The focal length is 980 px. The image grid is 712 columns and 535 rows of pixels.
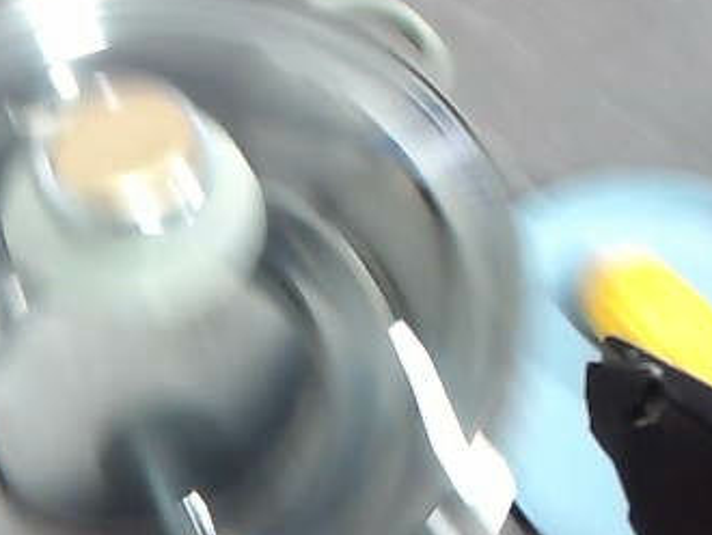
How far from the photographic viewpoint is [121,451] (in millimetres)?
384

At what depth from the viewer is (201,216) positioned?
0.27 meters

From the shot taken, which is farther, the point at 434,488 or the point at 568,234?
the point at 568,234

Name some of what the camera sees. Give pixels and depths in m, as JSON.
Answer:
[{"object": "lid", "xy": [111, 307], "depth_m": 0.272}]

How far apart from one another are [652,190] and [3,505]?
31.9 cm

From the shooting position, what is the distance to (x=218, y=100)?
354mm

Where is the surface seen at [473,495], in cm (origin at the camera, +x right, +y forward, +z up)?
(3.4, 29.7, -6.6)

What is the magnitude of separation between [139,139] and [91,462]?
17.4 cm

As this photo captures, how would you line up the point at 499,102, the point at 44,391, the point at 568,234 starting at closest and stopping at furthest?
1. the point at 44,391
2. the point at 568,234
3. the point at 499,102

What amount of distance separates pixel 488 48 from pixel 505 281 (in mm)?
247

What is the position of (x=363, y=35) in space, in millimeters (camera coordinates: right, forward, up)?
(3, 359, 86)

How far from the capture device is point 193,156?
0.26 meters

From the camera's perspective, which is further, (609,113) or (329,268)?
(609,113)

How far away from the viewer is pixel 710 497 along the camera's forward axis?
111mm

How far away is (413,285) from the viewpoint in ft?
1.18

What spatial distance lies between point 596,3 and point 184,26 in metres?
0.29

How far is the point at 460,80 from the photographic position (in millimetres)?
516

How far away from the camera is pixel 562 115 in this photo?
0.51 metres
